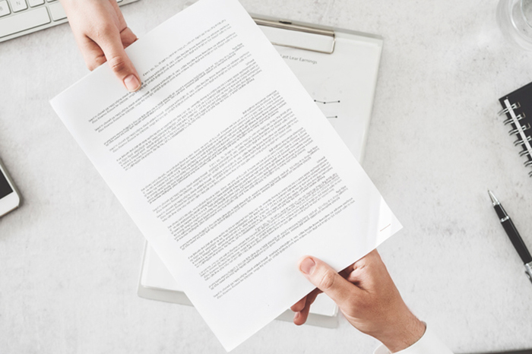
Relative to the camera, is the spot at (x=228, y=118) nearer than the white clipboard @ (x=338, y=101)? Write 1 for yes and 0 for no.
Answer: 1
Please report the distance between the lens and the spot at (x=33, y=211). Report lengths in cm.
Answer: 57.2cm
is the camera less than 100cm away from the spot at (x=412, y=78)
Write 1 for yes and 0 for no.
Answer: 1
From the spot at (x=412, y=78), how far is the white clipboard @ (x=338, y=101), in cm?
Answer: 9.0cm
